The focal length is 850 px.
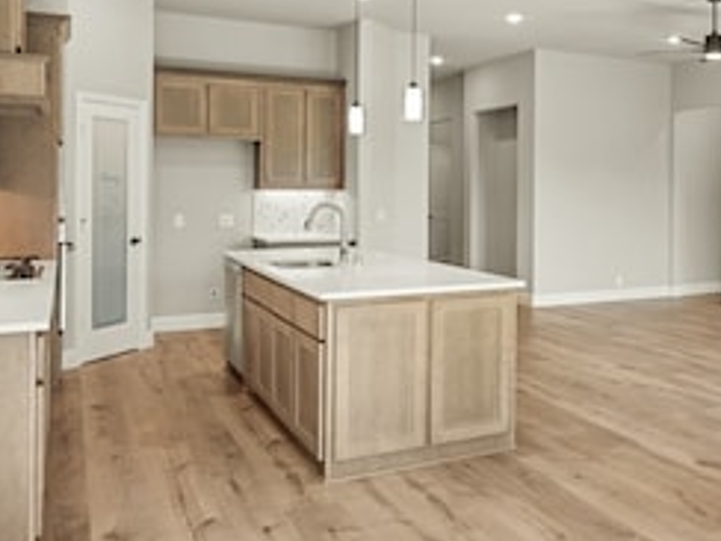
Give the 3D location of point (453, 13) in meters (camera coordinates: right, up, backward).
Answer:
(0.85, 2.31, -7.40)

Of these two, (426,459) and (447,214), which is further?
(447,214)

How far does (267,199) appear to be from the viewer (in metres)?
8.37

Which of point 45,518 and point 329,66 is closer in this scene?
point 45,518

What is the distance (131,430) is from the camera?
16.8 feet

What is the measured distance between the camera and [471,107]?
10.7 meters

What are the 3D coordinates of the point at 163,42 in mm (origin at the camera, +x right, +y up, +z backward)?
(-1677, 2067, -7947)

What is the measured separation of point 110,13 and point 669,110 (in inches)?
246

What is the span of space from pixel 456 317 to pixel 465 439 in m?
0.61

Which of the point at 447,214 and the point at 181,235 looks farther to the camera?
the point at 447,214

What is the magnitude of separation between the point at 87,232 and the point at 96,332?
0.76m

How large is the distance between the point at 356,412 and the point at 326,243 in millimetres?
4274

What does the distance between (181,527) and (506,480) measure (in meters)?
1.38

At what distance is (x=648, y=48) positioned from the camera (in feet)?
28.3

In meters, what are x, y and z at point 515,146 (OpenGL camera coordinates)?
(1.98, 1.57, -10.37)

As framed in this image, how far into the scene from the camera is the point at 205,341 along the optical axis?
771 centimetres

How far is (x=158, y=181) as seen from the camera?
8.11 meters

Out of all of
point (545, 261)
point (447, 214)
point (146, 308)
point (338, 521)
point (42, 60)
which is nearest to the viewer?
point (338, 521)

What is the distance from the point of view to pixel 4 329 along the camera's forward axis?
10.7 ft

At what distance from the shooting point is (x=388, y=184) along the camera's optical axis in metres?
8.10

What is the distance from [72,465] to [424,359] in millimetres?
1755

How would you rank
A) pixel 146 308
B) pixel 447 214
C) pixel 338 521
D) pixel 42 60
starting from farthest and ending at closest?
pixel 447 214 > pixel 146 308 > pixel 42 60 > pixel 338 521

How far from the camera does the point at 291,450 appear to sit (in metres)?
4.58
